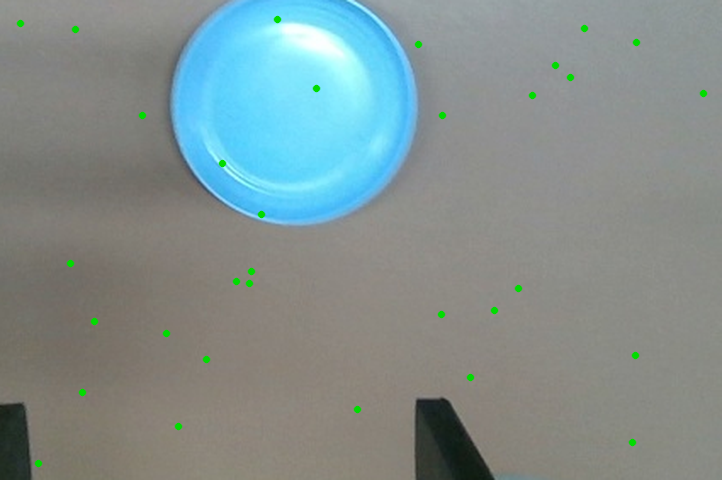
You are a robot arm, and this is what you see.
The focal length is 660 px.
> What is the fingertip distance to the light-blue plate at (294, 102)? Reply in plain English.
Distance is 40.3 cm.
